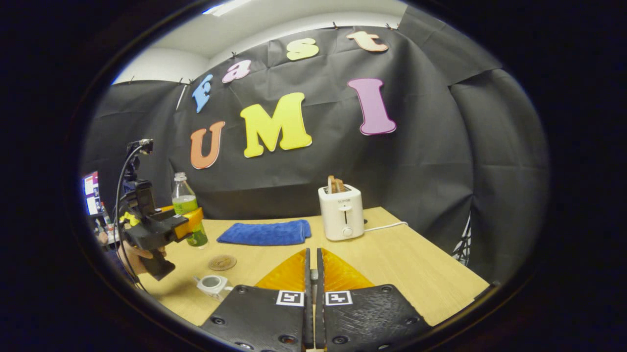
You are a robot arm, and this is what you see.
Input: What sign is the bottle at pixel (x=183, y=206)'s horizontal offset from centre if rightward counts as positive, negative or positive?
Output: Negative
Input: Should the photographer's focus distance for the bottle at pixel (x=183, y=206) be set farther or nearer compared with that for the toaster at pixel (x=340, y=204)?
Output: Nearer
